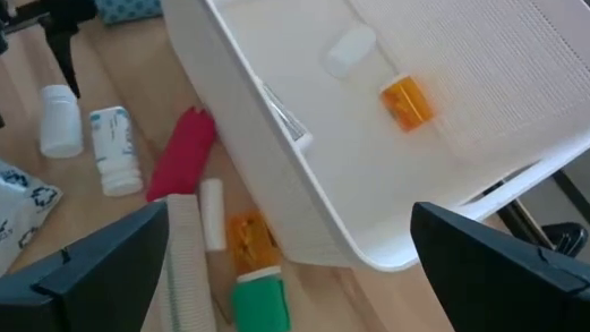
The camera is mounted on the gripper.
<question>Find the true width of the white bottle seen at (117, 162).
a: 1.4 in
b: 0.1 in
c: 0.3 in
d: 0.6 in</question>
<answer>a: 1.4 in</answer>
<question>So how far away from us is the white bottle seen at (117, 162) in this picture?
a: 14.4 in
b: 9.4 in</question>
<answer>a: 14.4 in</answer>
